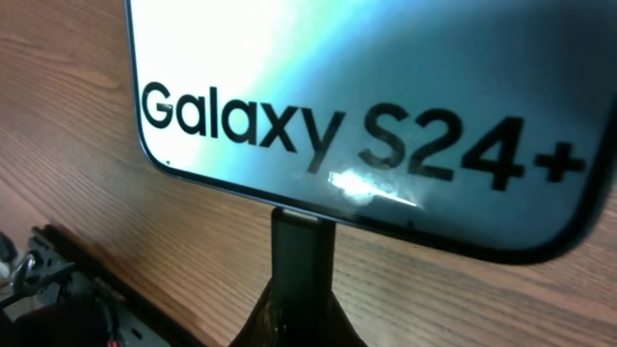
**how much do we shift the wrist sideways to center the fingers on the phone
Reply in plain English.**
1.3cm right, approximately.

